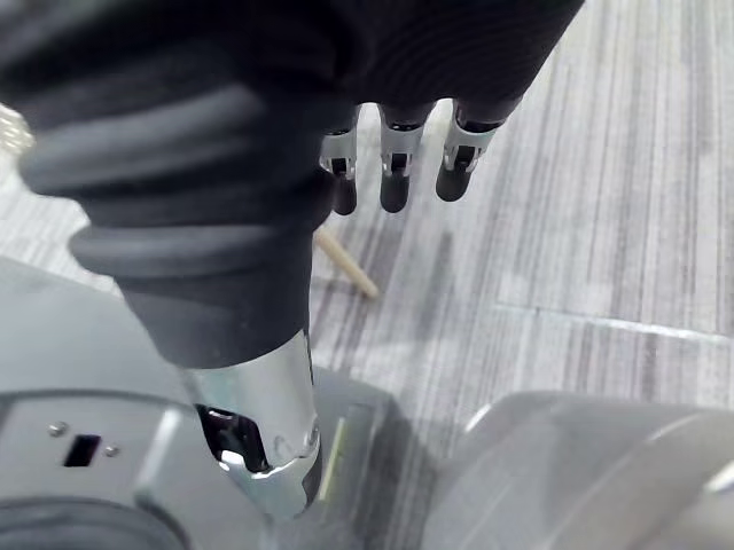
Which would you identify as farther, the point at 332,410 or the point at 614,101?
the point at 614,101

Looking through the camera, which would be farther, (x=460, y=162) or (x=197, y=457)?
(x=197, y=457)

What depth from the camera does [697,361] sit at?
0.42 meters

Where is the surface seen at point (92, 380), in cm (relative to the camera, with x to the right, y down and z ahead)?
(-14.5, 5.1, 18.9)

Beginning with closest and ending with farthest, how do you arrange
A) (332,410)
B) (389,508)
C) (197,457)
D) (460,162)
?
(460,162)
(197,457)
(332,410)
(389,508)

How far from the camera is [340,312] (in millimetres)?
660

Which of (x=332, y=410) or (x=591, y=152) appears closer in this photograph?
(x=332, y=410)

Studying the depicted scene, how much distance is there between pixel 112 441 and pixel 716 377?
0.61 m

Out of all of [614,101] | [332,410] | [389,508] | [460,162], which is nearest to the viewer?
[460,162]

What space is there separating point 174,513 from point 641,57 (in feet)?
3.01

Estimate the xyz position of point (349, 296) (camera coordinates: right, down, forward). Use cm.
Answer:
(-1.7, 1.6, 66.5)

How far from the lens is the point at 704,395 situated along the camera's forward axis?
0.41 meters

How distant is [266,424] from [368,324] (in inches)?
21.74

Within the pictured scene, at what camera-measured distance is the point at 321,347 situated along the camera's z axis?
646 millimetres

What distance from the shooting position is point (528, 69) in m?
0.06

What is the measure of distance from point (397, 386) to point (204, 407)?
51.8 centimetres

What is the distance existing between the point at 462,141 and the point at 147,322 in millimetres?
110

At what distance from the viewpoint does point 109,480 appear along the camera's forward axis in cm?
20.7

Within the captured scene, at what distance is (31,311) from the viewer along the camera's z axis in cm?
16.4

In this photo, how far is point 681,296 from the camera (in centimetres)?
45.4

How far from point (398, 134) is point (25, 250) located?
5.476 ft

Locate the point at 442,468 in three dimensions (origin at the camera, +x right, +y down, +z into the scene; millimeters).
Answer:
(119, 256, 491)

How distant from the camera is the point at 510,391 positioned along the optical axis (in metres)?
0.49
